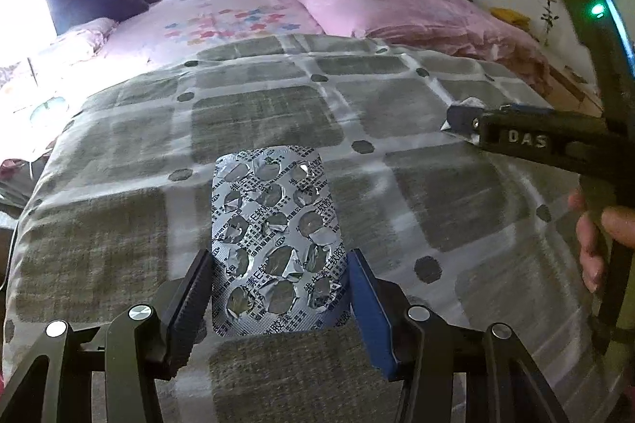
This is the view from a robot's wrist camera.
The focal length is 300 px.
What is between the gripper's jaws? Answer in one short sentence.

A silver blister pack with opened pockets is between the jaws.

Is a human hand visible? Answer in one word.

Yes

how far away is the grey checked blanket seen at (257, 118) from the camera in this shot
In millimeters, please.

230

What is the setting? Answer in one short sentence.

It is a bed covered with a grey checked cloth, with pink bedding behind.

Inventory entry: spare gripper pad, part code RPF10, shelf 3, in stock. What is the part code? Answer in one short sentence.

The part code is RPF10.

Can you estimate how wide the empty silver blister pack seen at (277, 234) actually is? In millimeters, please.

56

